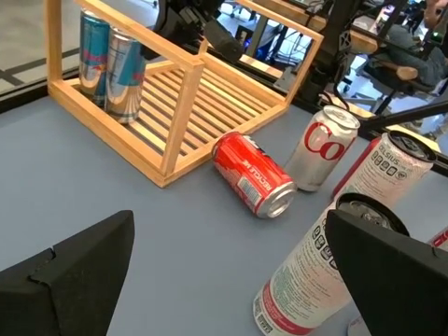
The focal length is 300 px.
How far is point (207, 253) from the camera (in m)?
0.32
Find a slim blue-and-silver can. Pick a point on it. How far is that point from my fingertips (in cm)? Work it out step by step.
Where the fingertips would meet: at (230, 223), depth ~ 11.0 cm
Slim blue-and-silver can: at (126, 66), depth ~ 38.1 cm
Ahead = object depth - fingertip depth = 38.1 - 11.0 = 27.1 cm
Right of the fingertips ~ -10.6 cm
Down from the fingertips ~ -15.1 cm
Distance = sqrt(ahead**2 + right**2 + down**2) = sqrt(27.1**2 + (-10.6)**2 + (-15.1)**2) = 32.8 cm
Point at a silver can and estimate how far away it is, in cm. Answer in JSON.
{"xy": [302, 295], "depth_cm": 22.8}
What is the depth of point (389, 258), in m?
0.07
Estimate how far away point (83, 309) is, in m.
0.07
